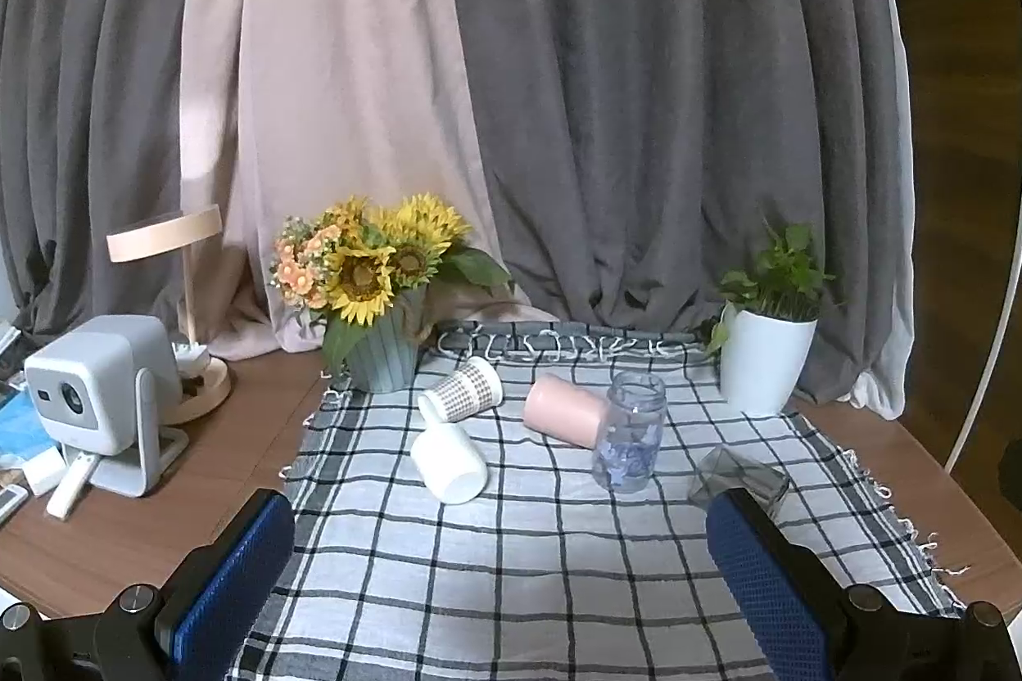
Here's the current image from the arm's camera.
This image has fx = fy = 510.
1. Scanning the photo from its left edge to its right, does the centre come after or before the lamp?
after
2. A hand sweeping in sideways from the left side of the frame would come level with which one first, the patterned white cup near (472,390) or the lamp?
the lamp
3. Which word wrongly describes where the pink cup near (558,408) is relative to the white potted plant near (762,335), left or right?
right
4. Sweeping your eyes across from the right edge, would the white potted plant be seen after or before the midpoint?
before
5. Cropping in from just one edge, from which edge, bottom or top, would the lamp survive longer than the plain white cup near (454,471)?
bottom
